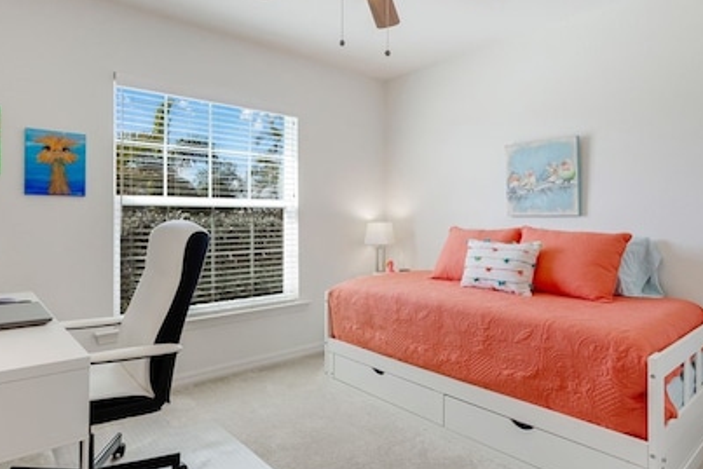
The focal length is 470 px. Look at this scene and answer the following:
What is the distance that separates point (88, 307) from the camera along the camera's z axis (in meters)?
2.93

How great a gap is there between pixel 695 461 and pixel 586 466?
25.0 inches

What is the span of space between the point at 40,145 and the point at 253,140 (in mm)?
1413

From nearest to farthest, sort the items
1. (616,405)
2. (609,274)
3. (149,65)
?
(616,405) < (609,274) < (149,65)

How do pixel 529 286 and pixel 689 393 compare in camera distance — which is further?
pixel 529 286

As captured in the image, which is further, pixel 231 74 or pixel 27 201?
pixel 231 74

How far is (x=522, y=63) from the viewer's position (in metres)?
3.44

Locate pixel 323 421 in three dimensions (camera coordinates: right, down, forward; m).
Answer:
(-0.15, 1.05, 2.70)

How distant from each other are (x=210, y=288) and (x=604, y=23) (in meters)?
3.28

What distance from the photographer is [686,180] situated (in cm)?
266

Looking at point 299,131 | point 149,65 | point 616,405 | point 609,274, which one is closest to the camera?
point 616,405

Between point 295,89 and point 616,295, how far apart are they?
2.79m

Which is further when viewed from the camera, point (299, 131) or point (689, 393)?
point (299, 131)

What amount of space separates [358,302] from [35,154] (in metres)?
2.09

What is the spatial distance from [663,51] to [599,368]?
2.05 meters

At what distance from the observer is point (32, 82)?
2711 millimetres

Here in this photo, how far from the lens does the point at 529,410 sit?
6.91 feet

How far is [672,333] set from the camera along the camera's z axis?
79.7 inches

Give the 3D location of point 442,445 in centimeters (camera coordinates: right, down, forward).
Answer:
(46, 106, 240)

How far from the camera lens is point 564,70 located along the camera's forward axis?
3204 mm

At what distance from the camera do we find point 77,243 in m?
2.90

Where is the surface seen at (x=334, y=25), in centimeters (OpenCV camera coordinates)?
(-12, -147, 325)

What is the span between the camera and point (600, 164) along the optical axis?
3.04 meters
